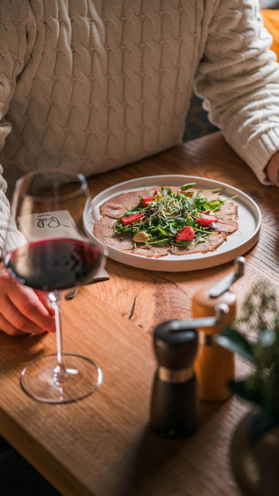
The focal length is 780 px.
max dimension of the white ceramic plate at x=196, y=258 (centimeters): 25.1
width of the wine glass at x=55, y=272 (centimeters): 9.4
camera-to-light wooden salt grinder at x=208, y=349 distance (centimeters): 81.4
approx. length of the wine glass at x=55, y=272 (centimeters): 24.0
